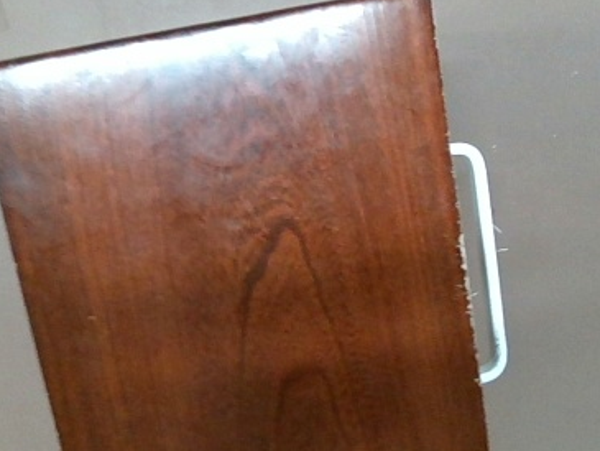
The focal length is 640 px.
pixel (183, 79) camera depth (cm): 34.8
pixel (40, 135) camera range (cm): 34.7
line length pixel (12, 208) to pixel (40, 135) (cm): 4.4
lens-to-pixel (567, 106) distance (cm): 57.5
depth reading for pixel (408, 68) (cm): 35.5
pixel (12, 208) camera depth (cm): 35.1
